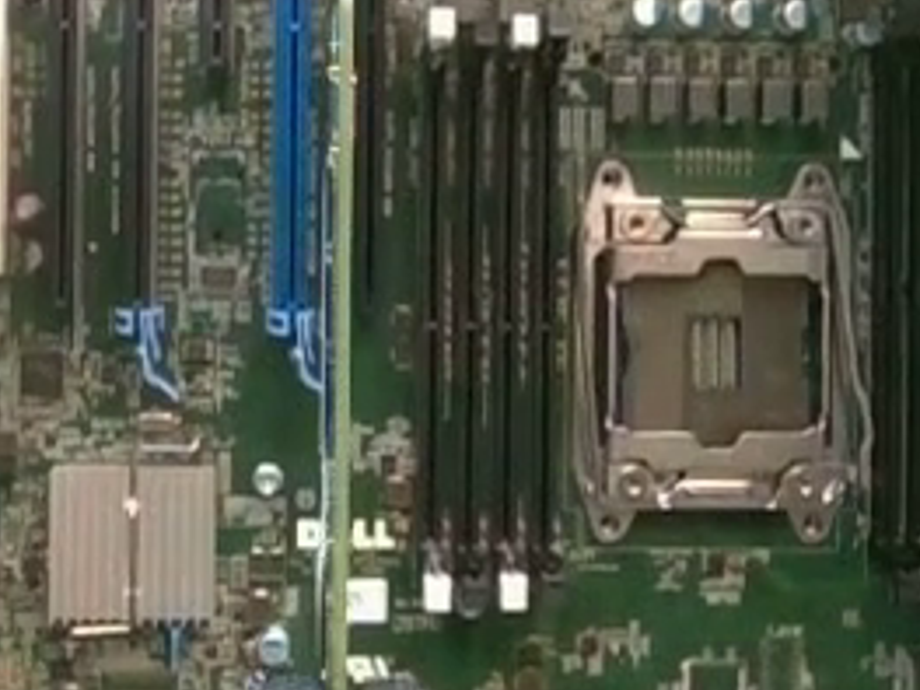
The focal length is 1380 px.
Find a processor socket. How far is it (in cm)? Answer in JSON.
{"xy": [708, 330], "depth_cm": 37.3}
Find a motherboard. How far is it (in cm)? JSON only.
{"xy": [428, 295], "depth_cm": 37.2}
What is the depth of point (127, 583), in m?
0.365
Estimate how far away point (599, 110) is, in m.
0.376
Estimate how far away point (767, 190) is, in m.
0.376
